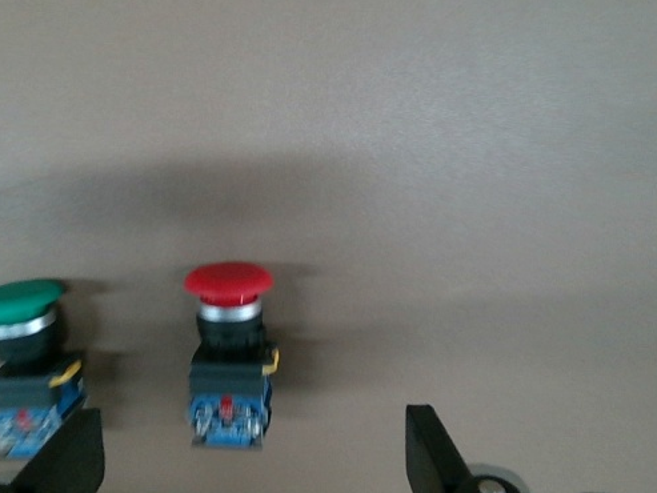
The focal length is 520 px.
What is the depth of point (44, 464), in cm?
11.8
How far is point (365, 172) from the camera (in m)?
0.235
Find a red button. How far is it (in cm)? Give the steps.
Location: (227, 283)
Endpoints: (186, 288), (272, 280)
Span in pixels = √((272 − 186)² + (288 − 280)²) = 86 px
Real span ≈ 3.8 cm
Depth = focal length × real span / span in pixels = 520 × 3.8 / 86 = 23.0 cm
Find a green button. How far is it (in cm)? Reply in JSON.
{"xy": [13, 303], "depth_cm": 22.4}
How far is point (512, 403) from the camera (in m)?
0.244
